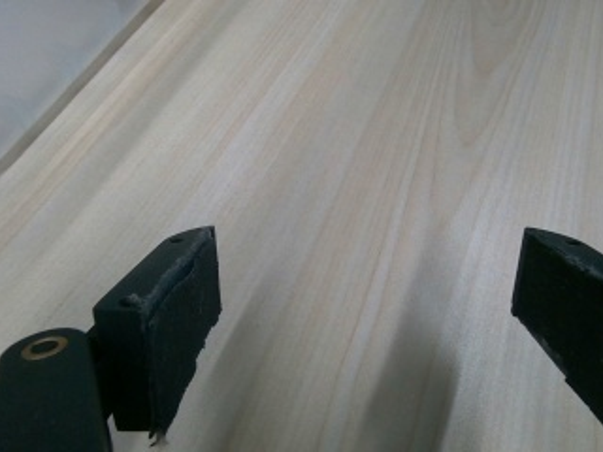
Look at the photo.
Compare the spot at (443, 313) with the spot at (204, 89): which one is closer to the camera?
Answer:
The spot at (443, 313), I think.
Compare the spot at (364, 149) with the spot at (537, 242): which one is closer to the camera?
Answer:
The spot at (537, 242), I think.
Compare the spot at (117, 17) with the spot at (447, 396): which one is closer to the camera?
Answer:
The spot at (447, 396), I think.
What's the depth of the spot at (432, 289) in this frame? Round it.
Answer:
The depth is 13 centimetres.
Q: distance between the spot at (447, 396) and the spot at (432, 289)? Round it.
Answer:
Somewhere around 3 centimetres.
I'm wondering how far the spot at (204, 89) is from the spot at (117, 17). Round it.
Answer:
roughly 4 centimetres
